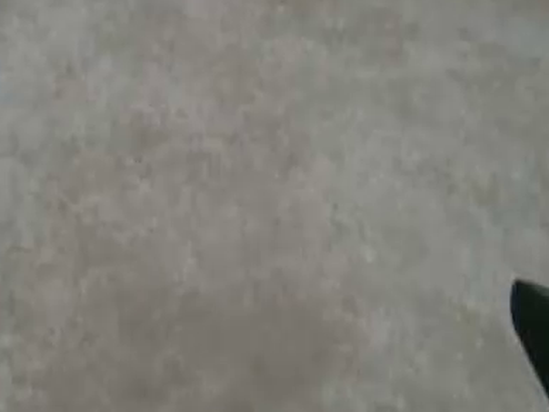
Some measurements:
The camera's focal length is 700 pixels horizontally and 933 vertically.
depth of the point at <371, 44>
[a] 165 millimetres [b] 89 millimetres [c] 569 millimetres [d] 306 millimetres
Answer:
c
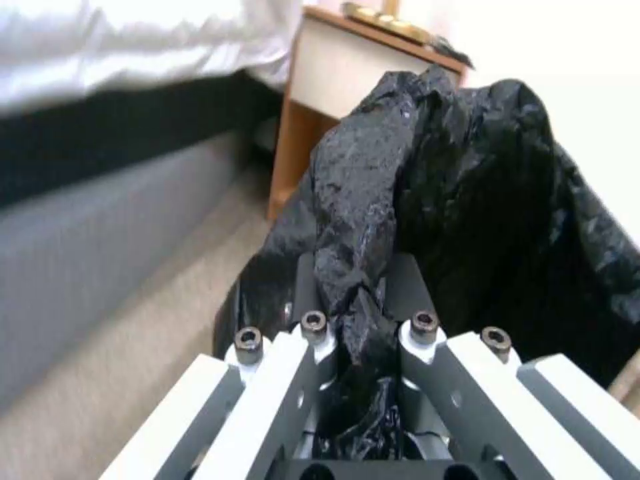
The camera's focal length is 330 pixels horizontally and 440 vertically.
depth of the point at <64, 41>
[a] 657 millimetres [b] 331 millimetres [c] 167 millimetres
Answer:
b
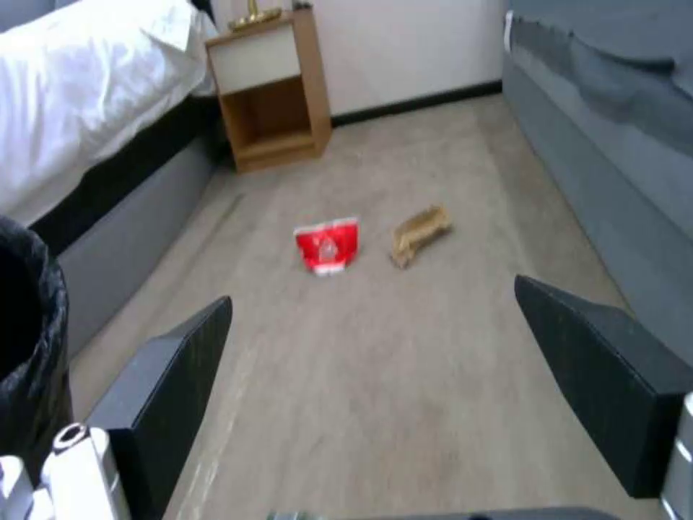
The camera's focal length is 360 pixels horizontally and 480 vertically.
depth of the point at <429, 408>
[a] 359 millimetres [b] 583 millimetres
Answer:
b
